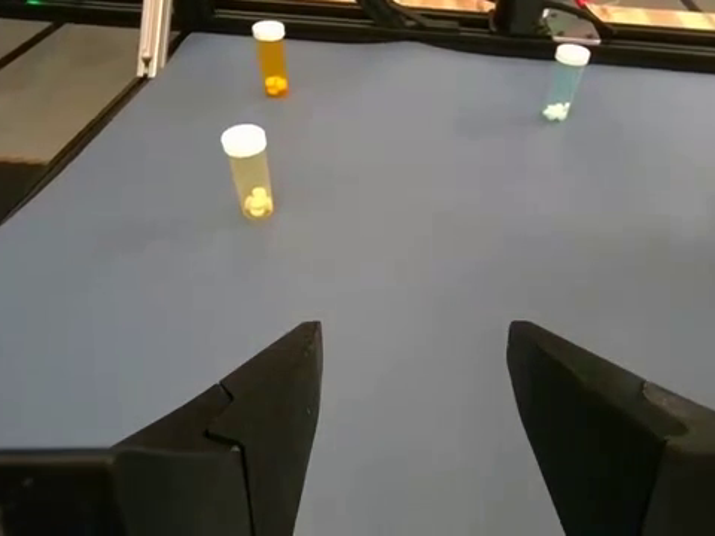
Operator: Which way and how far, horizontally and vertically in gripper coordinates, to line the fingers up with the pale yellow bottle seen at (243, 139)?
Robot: 9.7 cm to the left / 2.3 cm up
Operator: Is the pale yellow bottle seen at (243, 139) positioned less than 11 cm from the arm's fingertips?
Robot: Nope
